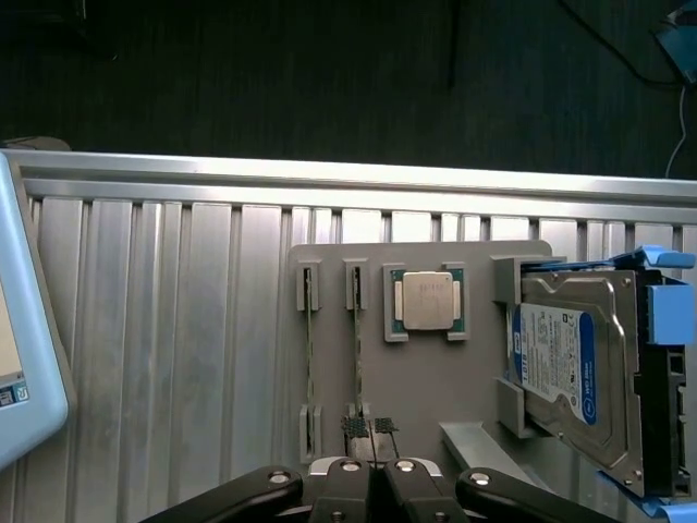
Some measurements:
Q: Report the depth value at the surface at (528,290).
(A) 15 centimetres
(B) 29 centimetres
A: (B)
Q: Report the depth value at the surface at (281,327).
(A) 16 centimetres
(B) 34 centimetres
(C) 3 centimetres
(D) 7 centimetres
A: (B)
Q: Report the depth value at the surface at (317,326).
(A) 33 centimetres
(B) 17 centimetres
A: (A)
